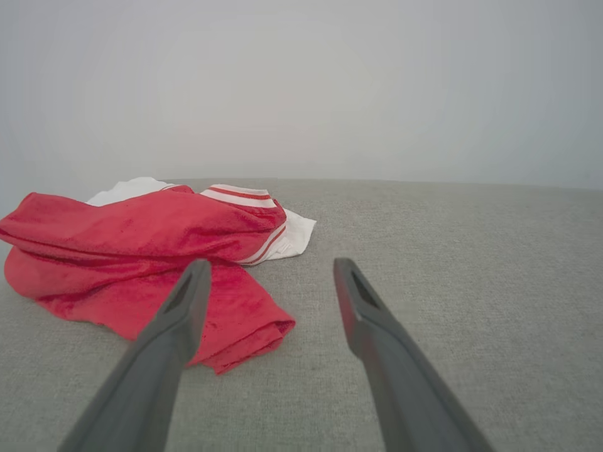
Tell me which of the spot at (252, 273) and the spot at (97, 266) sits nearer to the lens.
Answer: The spot at (97, 266)
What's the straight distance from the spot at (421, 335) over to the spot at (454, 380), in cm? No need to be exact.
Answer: 3 centimetres
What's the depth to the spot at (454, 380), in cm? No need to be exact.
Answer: 19 centimetres
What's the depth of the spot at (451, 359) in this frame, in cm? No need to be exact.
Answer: 20 centimetres
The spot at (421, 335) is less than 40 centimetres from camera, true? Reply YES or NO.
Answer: YES
